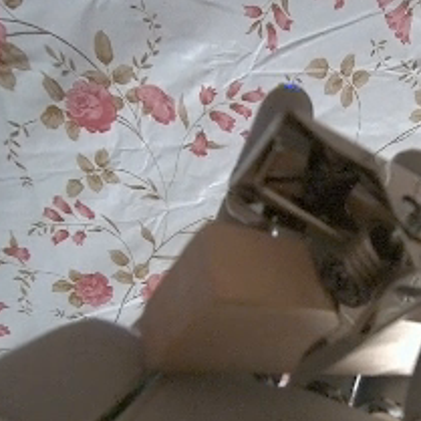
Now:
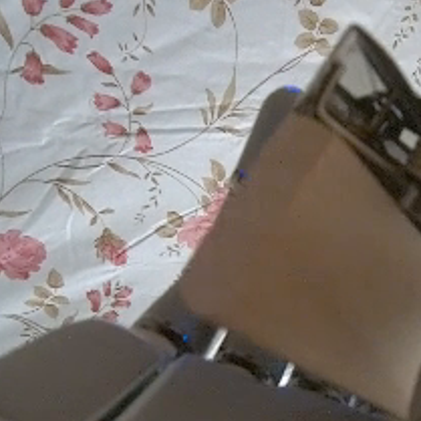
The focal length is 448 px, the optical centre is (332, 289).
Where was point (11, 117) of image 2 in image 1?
[178, 182]
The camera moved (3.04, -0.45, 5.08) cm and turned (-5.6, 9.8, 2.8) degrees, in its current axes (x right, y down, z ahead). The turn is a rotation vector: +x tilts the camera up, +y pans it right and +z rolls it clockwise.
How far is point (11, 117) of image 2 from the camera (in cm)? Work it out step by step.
In image 1: (178, 182)
Lens distortion: small, but non-square pixels can throw off triangulation
Estimated depth ≈ 42.3 cm
